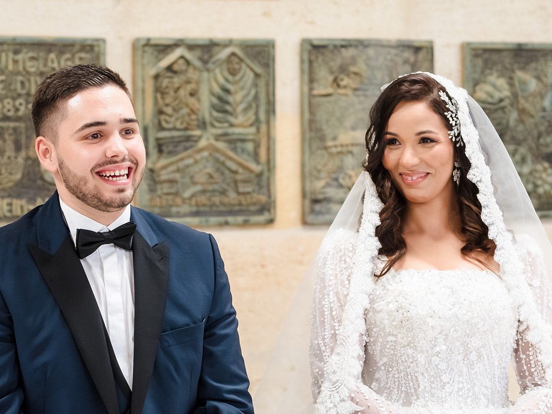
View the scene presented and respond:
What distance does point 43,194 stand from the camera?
380cm

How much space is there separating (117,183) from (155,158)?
6.17 feet

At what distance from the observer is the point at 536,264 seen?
2587 millimetres

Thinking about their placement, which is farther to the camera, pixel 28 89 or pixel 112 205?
pixel 28 89

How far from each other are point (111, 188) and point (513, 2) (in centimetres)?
323

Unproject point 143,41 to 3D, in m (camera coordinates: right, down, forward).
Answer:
(-0.74, -0.92, 3.87)

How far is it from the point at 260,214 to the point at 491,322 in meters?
1.80

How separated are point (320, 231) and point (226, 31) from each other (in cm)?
127

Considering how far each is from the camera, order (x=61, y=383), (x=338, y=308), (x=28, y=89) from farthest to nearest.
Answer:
(x=28, y=89)
(x=338, y=308)
(x=61, y=383)

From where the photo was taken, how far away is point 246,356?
4.04 m

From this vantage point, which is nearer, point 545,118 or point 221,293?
point 221,293

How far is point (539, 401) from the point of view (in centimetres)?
243

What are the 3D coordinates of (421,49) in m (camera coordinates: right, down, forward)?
(0.87, -0.93, 4.19)

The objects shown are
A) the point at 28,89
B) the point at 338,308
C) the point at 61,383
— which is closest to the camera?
the point at 61,383

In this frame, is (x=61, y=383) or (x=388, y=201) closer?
(x=61, y=383)

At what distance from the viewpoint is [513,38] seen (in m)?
4.31

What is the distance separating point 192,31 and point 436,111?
1865 millimetres

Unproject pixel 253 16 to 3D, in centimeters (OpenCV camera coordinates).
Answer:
(-13, -109, 402)

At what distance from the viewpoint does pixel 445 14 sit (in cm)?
426

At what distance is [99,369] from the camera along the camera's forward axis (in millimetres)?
1930

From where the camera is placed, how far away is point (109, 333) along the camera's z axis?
6.64ft

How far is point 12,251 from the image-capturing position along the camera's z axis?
204 centimetres

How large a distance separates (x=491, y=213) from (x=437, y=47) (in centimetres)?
190
